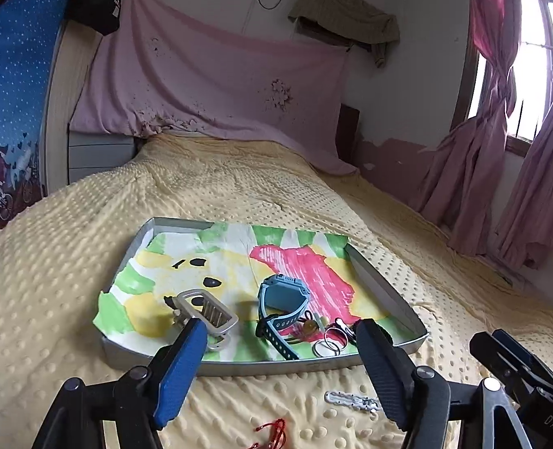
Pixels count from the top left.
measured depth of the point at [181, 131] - 1199 millimetres
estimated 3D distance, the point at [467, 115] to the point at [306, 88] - 1080 millimetres
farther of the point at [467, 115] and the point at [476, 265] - The point at [467, 115]
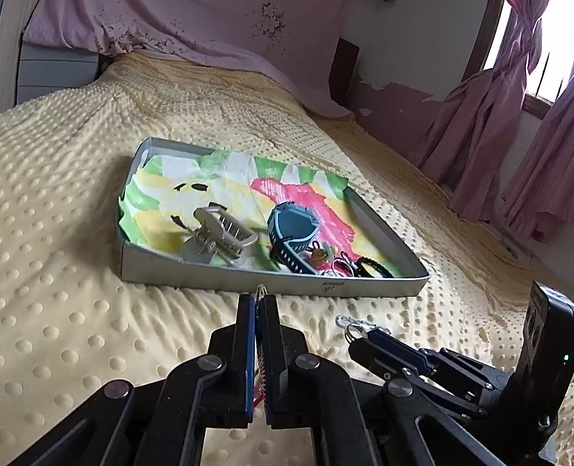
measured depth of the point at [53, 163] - 262 millimetres
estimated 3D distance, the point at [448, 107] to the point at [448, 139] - 167 millimetres
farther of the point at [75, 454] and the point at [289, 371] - The point at [289, 371]
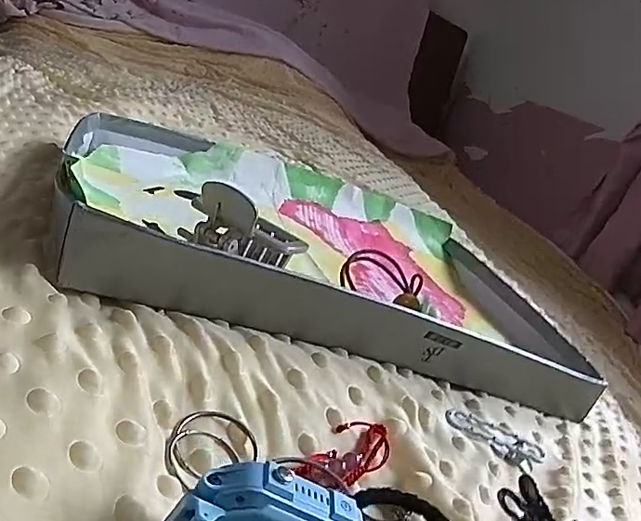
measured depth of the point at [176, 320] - 231 millimetres
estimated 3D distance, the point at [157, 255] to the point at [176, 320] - 29 millimetres
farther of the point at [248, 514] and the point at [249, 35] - The point at [249, 35]
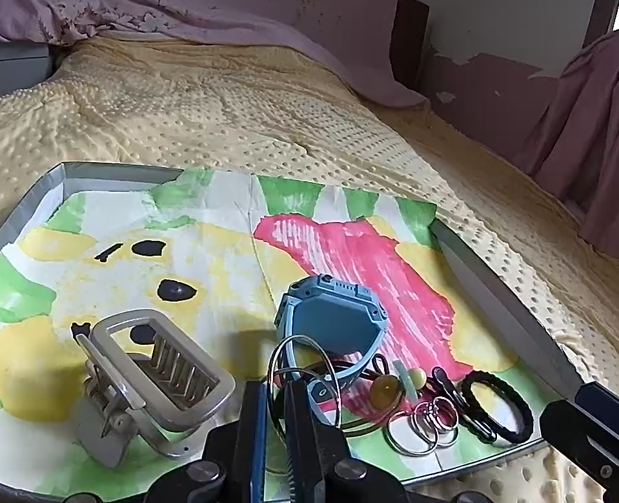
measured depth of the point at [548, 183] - 987 millimetres
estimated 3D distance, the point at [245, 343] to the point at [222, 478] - 137 millimetres
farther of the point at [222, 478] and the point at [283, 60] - The point at [283, 60]
